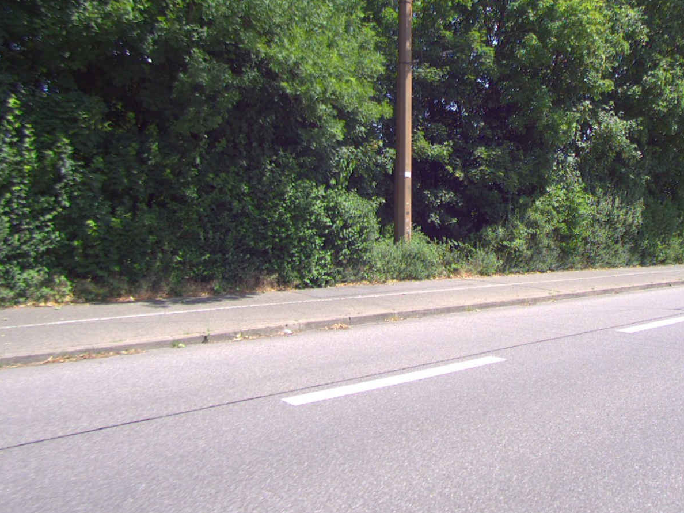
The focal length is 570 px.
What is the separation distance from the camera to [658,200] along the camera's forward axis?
23.8 metres

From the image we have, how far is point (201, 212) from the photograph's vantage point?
1194 cm

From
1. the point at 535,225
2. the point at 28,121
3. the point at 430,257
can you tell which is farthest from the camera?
the point at 535,225

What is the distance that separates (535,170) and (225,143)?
1134 centimetres

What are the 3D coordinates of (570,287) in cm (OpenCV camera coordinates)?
(590, 77, 1434)

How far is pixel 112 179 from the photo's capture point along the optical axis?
11.1 m

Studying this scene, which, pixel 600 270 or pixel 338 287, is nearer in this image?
pixel 338 287

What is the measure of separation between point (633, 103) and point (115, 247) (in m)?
22.8

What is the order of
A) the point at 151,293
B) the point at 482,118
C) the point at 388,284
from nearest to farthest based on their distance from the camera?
the point at 151,293 < the point at 388,284 < the point at 482,118

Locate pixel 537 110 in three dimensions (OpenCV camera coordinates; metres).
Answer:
(6.57, -4.71, 18.55)

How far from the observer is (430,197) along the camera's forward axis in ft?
60.2

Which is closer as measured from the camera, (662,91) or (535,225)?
(535,225)

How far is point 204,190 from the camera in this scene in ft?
39.8

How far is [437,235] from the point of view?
20.3 meters

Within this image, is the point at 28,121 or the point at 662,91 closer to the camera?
the point at 28,121

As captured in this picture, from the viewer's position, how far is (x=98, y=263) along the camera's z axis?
36.4ft

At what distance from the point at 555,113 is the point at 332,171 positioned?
27.8 ft

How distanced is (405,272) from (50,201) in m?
8.47

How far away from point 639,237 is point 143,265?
771 inches

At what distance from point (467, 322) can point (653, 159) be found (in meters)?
17.8

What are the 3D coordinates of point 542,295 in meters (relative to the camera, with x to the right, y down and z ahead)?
(4.66, 0.87, 13.03)

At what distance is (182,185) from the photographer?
39.1ft

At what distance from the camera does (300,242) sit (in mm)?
13340
